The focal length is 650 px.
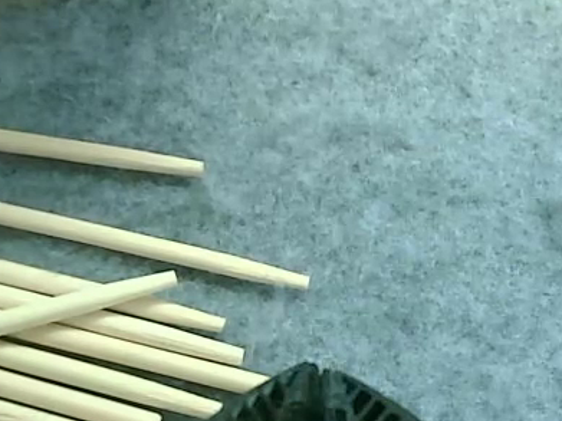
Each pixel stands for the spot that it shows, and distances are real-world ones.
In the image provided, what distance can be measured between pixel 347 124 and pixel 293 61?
27 millimetres

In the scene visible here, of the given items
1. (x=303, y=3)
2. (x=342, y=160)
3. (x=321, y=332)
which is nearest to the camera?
(x=321, y=332)

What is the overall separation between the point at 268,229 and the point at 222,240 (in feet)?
0.04

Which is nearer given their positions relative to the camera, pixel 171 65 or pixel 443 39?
pixel 171 65

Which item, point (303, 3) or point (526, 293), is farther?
point (303, 3)

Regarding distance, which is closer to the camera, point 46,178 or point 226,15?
point 46,178

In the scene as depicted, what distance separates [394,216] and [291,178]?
0.03 meters

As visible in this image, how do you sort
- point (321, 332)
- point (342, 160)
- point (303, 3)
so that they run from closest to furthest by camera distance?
1. point (321, 332)
2. point (342, 160)
3. point (303, 3)

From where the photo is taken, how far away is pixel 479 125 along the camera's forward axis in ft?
0.69

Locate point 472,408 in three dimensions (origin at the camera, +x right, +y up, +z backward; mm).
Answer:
(51, -53, -166)

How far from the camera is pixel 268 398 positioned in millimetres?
116

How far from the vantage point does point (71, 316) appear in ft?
0.52

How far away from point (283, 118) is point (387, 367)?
8.1cm

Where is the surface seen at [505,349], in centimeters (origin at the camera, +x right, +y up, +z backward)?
(6.3, -3.9, -17.5)

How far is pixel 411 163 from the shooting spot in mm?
199

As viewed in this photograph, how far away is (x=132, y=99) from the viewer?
7.74 inches

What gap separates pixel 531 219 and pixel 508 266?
0.064 ft

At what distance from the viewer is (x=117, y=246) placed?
0.567 feet

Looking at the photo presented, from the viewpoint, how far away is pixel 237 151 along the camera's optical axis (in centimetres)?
19.3

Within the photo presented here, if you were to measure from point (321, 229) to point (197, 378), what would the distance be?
2.14 inches

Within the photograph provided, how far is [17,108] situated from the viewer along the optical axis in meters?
0.19

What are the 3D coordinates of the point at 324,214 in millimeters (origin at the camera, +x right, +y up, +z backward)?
(12, -1, -187)

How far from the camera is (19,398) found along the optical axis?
0.500 feet
